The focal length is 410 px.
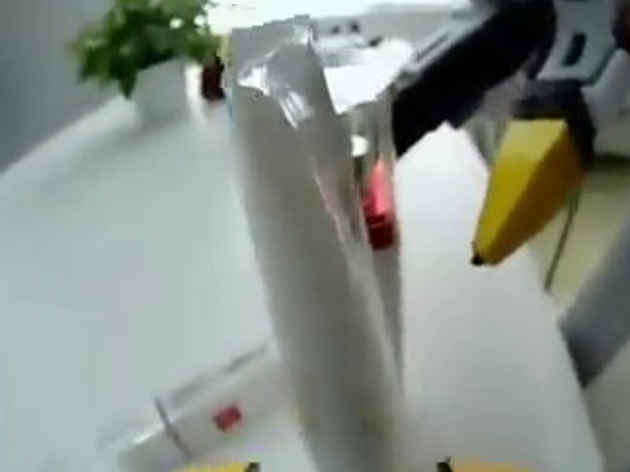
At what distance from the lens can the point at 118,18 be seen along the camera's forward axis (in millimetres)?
733

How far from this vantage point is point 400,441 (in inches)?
7.34

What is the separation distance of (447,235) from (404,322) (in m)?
0.109

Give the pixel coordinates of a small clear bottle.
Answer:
(197, 416)

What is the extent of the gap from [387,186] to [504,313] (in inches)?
6.77

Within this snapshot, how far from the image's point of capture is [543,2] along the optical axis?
5.67 inches

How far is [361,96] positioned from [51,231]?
523 millimetres

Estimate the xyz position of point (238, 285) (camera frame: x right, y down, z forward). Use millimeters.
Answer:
(-59, 38, 315)

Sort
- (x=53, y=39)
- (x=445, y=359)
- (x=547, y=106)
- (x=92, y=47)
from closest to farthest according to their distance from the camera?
(x=547, y=106)
(x=445, y=359)
(x=92, y=47)
(x=53, y=39)

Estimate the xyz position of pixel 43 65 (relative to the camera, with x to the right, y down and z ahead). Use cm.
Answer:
(-169.2, -112.4, 203.6)

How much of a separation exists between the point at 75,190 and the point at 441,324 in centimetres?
60.6

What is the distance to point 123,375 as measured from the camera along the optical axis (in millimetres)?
251

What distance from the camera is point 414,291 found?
0.921 ft

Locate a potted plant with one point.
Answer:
[149, 22]

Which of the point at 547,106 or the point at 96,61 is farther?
the point at 96,61

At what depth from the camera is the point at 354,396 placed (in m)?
0.082

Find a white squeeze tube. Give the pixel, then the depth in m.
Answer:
(315, 295), 0.066 m

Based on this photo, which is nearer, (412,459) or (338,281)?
(338,281)

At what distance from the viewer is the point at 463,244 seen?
0.318 metres

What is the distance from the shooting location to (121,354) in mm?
268
